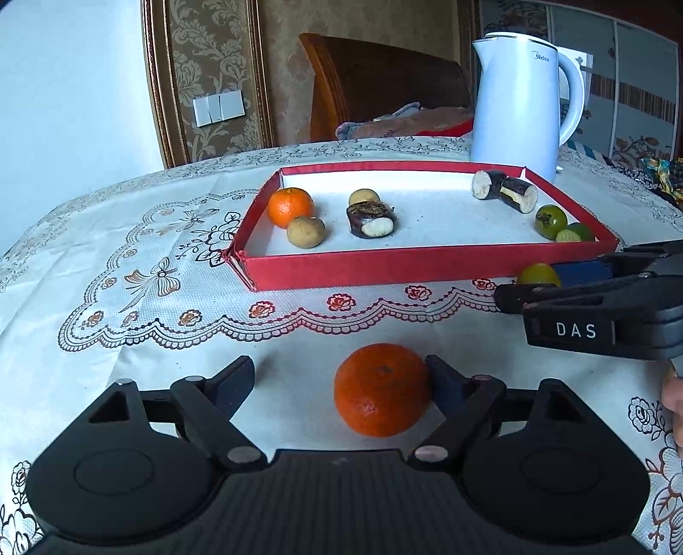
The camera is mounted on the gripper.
The white kettle at (525,98) and the point at (115,141): which of them is farther from the lens? Tell me briefly.
Looks like the point at (115,141).

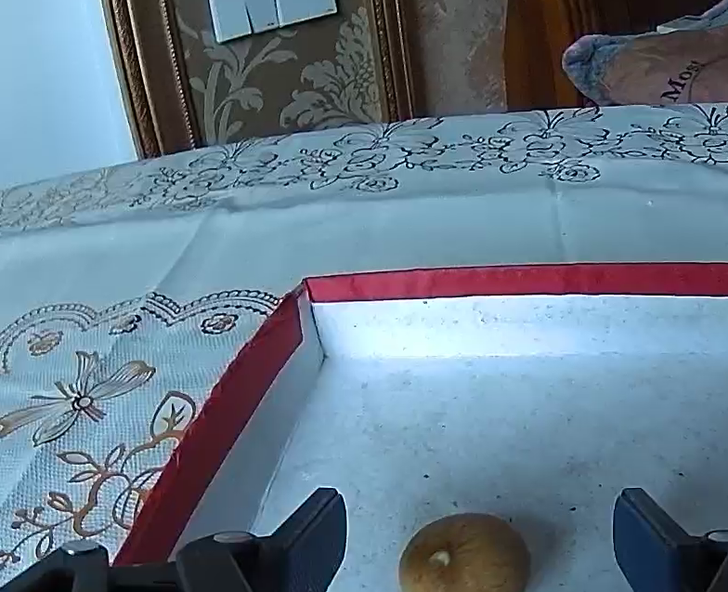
The red-rimmed tray at (673,280) and the small round brown fruit at (464,565): which of them is farther from the lens? Tell me briefly.
Looks like the red-rimmed tray.

